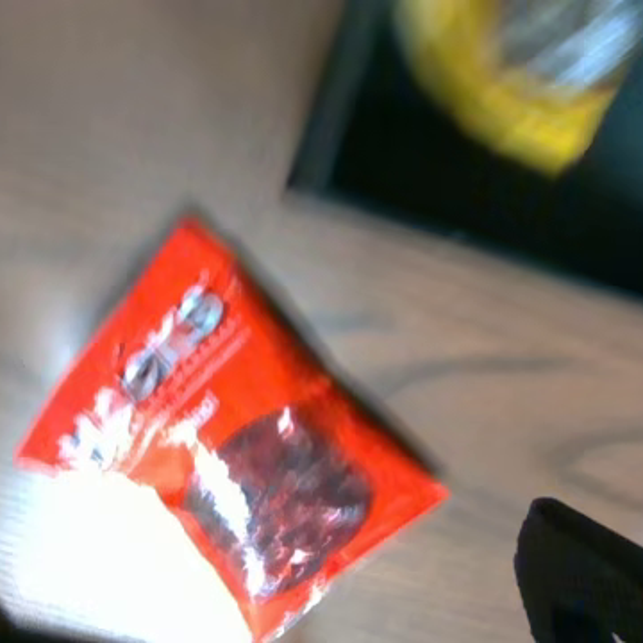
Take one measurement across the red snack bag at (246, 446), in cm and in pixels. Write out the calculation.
Physical size ≈ 15.2 cm
Edge pixels: (98, 332), (376, 546)
Apparent size = √((376 - 98)² + (546 - 332)²) = 351 px
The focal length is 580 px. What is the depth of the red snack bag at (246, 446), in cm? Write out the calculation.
Distance from the camera = focal length × physical size / apparent size = 580 × 15.2 / 351 = 25.1 cm
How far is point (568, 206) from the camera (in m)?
0.24
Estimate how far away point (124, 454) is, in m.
0.24
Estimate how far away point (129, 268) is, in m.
0.25
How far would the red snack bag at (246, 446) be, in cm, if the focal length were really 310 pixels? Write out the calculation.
Distance from the camera = focal length × physical size / apparent size = 310 × 15.2 / 351 = 13.4 cm
